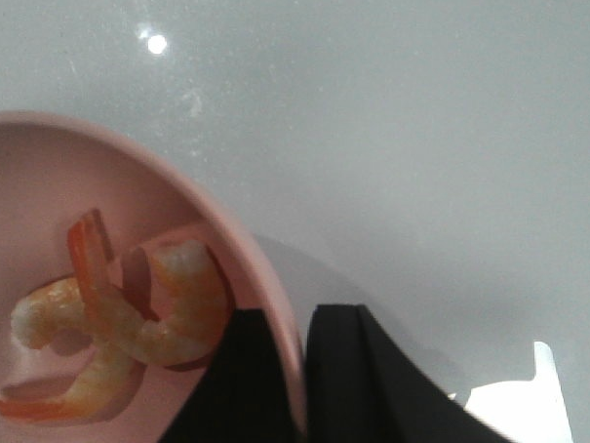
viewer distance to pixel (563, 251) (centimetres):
14.9
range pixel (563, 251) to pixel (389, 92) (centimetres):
7.3
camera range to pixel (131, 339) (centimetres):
15.3
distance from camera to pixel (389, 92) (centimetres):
15.9
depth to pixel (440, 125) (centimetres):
15.6
